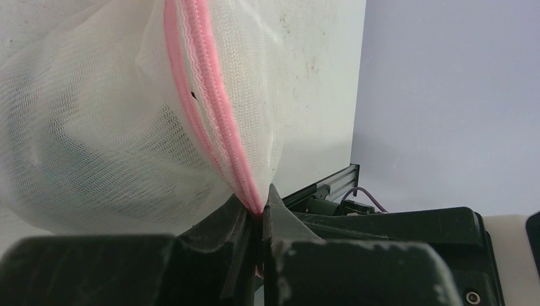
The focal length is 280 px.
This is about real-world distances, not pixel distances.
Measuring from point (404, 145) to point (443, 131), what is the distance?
89mm

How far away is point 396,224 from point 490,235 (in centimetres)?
5.7

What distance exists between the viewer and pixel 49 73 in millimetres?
166

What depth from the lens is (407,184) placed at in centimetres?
69.2

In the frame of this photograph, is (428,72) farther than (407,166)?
No

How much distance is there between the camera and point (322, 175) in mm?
584

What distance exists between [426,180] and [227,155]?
69.2 cm

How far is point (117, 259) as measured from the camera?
0.032 m

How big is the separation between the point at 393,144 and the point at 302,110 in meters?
0.353

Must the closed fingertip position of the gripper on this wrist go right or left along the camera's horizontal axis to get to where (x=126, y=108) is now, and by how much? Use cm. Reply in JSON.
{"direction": "left", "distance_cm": 9.0}

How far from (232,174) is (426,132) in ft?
2.207

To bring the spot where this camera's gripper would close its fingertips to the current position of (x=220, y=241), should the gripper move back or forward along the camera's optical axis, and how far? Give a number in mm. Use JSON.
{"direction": "back", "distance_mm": 77}

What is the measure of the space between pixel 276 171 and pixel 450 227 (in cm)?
28.9

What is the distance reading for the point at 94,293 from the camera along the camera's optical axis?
0.097 feet

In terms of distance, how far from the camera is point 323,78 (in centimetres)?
51.7

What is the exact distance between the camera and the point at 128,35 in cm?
18.5

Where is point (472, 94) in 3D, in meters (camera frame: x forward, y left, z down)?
(0.591, -0.444, -0.134)

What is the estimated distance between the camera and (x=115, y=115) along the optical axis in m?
0.181

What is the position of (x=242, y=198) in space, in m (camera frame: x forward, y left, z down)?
(0.110, 0.010, 0.017)

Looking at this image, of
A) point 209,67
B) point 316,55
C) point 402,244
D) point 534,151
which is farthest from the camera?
point 534,151

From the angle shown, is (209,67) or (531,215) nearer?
(209,67)

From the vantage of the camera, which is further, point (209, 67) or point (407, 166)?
point (407, 166)

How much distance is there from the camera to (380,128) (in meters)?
0.712

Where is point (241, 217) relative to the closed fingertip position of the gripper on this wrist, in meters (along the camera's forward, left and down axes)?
(-0.055, 0.004, 0.004)

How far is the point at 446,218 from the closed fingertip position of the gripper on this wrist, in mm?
109

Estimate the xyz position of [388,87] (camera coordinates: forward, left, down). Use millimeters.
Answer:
(686, -301, -174)

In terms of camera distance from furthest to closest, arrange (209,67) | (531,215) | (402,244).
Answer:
(531,215) > (209,67) > (402,244)
